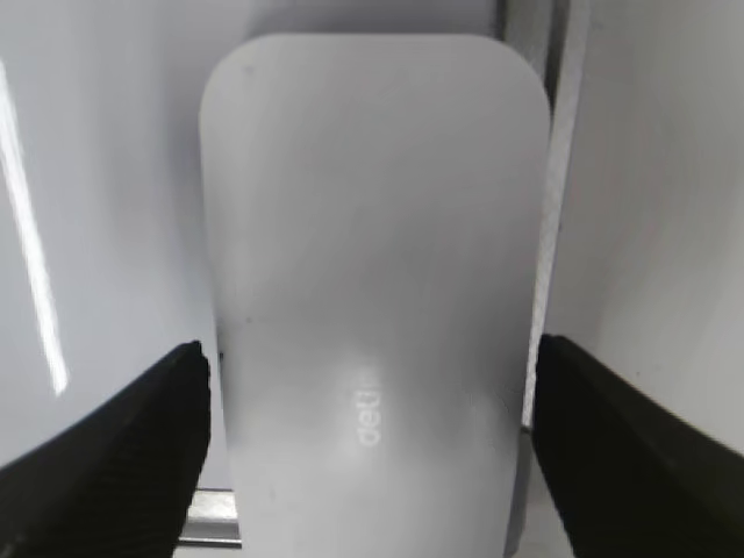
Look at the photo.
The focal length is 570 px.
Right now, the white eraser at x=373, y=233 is 3.3 centimeters from the gripper tips.
